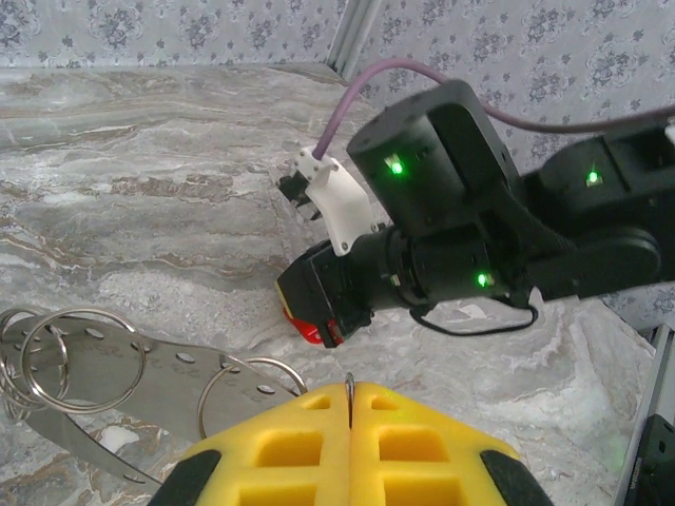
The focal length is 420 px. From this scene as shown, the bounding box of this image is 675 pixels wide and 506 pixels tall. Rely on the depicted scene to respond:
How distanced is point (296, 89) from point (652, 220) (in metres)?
0.58

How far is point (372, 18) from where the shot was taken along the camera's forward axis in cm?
77.4

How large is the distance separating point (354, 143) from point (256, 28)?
550 mm

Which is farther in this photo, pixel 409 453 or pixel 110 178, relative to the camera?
pixel 110 178

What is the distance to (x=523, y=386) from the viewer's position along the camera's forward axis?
1.379ft

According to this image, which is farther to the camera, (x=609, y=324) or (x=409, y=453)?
(x=609, y=324)

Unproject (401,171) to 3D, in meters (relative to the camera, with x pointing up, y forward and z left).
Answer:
(0.041, 0.208, -0.029)

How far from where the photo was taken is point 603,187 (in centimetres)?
19.5

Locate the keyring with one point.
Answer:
(116, 364)

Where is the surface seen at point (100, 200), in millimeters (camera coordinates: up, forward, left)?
(48, 374, 220)

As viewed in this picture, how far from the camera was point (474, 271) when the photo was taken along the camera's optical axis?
0.23 m

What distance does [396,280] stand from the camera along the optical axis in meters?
0.27

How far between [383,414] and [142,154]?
0.44m

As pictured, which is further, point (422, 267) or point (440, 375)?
point (440, 375)

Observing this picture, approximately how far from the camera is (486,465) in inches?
2.34

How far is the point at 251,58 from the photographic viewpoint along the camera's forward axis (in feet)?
2.28

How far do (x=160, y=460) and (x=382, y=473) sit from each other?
0.26 m

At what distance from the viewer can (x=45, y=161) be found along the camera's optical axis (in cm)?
38.0
